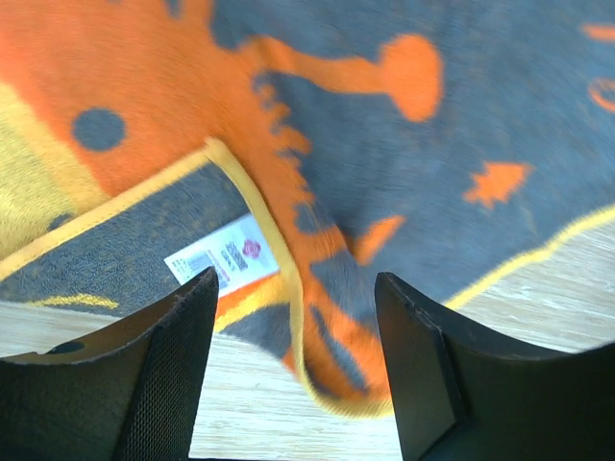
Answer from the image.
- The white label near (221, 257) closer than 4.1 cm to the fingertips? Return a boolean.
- False
